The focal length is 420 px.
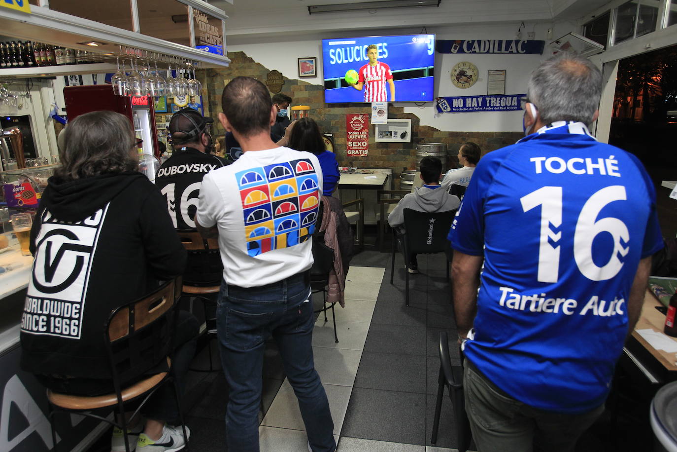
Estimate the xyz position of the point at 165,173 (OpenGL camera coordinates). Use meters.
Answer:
(-0.85, 0.26, -2.06)

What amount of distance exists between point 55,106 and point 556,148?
247 inches

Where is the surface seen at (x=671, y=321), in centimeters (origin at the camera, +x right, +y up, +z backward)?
(113, -32, -142)

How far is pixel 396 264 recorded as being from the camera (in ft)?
14.0

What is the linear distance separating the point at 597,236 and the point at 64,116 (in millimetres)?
6196

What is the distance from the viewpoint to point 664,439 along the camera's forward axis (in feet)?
3.36

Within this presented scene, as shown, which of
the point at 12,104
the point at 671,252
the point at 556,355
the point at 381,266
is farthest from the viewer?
the point at 381,266

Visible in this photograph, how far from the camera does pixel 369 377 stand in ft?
7.84

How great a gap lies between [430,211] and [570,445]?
2.11 m

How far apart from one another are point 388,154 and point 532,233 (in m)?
4.69

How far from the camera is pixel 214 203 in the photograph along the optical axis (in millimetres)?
1312

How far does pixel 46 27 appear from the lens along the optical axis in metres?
1.88

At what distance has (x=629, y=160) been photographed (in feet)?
3.22

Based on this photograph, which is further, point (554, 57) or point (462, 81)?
point (462, 81)

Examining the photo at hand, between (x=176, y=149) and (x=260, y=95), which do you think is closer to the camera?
(x=260, y=95)

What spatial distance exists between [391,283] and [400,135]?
2389 mm

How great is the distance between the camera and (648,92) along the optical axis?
180 inches

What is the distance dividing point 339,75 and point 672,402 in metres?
4.96

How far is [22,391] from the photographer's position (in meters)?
1.56

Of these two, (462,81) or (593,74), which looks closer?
(593,74)

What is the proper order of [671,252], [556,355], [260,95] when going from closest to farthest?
[556,355] < [260,95] < [671,252]

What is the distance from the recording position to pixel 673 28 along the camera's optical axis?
2.92 m

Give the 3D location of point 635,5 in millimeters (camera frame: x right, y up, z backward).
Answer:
(2567, 1903, -3631)
